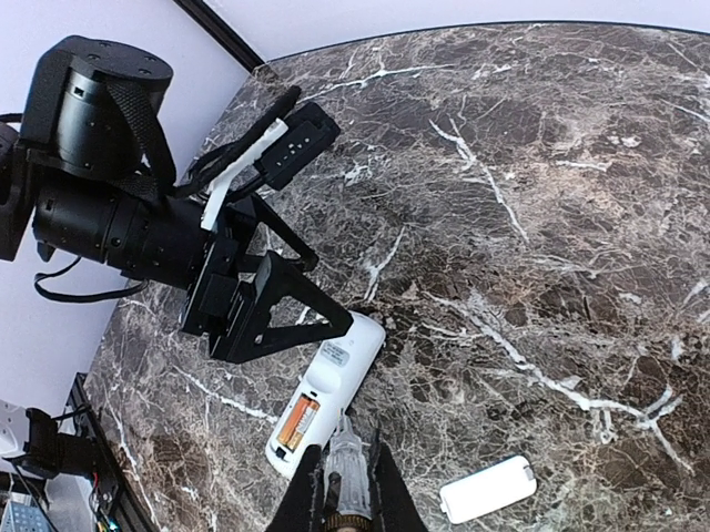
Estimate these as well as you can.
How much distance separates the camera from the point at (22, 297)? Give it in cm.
49 cm.
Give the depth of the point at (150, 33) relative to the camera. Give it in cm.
55 cm.
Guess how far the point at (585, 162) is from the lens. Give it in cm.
25 cm.
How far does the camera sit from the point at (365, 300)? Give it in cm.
31 cm.
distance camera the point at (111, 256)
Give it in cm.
19 cm.
